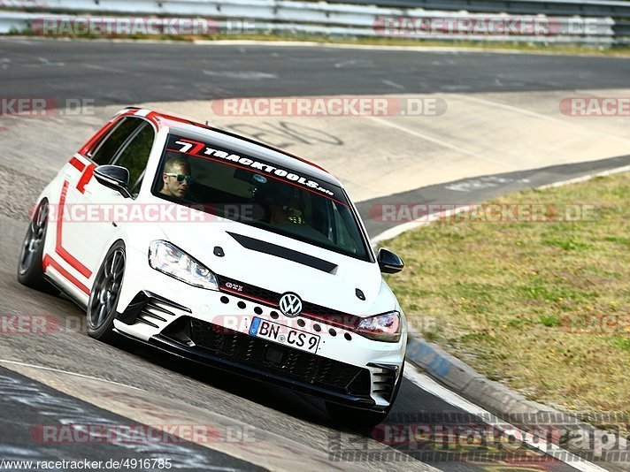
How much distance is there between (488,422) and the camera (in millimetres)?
16119

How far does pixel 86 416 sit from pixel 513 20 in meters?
60.5

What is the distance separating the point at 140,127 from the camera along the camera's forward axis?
17.5 meters

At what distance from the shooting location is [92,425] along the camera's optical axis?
1064cm

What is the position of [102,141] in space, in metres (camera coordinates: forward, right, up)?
(18.16, -1.70, 0.75)

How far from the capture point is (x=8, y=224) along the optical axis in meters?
22.6

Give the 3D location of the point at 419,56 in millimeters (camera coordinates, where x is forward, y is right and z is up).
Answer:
(60269, 2773, 4762)

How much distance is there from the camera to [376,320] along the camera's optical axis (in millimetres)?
14256

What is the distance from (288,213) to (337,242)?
1.39 ft

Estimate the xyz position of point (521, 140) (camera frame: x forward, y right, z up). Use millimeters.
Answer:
(43732, 3966, 1826)

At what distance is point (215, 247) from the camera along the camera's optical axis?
14066 mm

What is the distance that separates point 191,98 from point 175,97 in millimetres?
639

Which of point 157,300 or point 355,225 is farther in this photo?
point 355,225

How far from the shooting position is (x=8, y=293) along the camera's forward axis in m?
16.9

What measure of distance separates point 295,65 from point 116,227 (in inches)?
1395

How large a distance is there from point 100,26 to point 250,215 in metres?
36.8

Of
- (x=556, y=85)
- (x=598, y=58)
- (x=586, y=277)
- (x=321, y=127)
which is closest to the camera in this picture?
(x=586, y=277)

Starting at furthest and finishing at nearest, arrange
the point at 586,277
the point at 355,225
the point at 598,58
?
1. the point at 598,58
2. the point at 586,277
3. the point at 355,225

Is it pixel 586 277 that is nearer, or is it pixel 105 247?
pixel 105 247

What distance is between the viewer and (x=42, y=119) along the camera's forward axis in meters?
33.2

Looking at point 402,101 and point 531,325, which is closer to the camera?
point 531,325

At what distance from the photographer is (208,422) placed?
38.7 ft

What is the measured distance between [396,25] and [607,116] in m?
16.6
